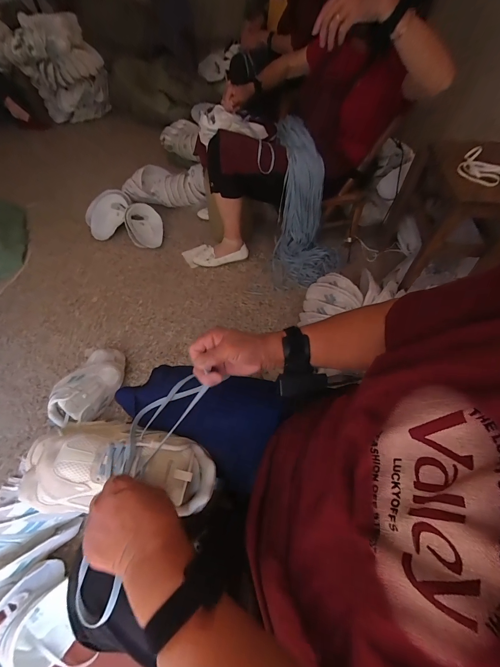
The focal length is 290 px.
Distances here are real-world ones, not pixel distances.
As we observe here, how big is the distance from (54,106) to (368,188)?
2277 mm

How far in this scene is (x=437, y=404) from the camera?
0.202 m

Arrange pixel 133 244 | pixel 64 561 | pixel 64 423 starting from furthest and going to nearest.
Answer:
pixel 133 244, pixel 64 423, pixel 64 561

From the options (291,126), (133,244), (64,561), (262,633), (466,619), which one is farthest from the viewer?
(133,244)

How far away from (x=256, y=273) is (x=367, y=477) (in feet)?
3.376

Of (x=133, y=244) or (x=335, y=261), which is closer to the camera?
(x=335, y=261)

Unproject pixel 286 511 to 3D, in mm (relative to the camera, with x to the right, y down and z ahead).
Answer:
(39, 190, 308)

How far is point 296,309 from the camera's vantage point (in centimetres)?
110.0

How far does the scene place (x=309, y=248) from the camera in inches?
48.61

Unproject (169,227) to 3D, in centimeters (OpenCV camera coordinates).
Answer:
(-38.0, -49.8, 135.4)

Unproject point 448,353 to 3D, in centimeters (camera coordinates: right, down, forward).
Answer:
(15.1, 1.5, 22.0)

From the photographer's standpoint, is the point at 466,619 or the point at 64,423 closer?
the point at 466,619

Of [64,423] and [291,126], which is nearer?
[64,423]

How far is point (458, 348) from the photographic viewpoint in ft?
0.702

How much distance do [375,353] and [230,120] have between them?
920mm

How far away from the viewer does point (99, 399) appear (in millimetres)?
840

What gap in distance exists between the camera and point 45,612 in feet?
2.012

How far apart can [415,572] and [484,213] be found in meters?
0.882

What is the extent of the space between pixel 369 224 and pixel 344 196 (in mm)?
278

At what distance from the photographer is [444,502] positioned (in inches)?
6.81

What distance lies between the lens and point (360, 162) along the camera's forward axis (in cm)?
101.2

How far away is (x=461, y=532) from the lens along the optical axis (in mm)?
158

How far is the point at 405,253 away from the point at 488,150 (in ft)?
1.401
